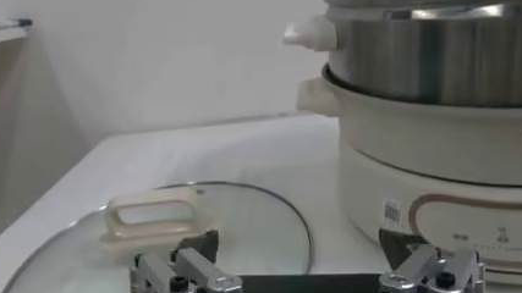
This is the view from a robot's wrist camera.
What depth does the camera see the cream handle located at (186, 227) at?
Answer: Estimated at 36.9 centimeters.
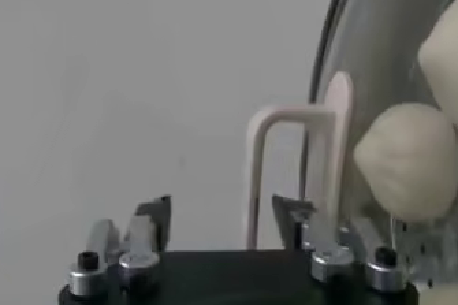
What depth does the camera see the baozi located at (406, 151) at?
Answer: Estimated at 27.3 centimeters.
